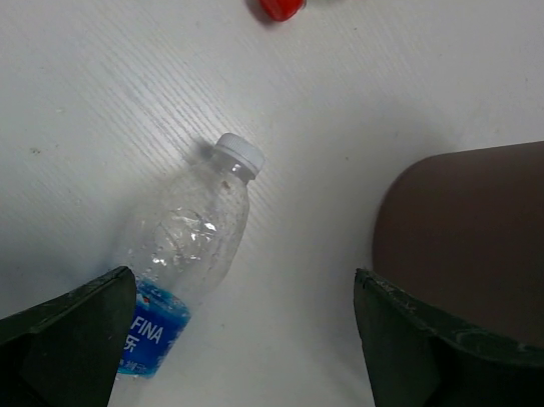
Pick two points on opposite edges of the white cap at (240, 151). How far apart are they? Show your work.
True span ≈ 3.0 cm
Opposite edges: (220, 137), (262, 166)
Span in the image = √((262 − 220)² + (166 − 137)²) = 51 px
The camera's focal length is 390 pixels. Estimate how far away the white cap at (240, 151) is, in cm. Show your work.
Distance = focal length × true span ÷ span in the image = 390 × 3.0 ÷ 51 = 22.9 cm
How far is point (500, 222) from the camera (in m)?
0.23
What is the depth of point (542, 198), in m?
0.21
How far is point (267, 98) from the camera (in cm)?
28.1
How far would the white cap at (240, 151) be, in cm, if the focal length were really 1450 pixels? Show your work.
Distance = focal length × true span ÷ span in the image = 1450 × 3.0 ÷ 51 = 85.3 cm
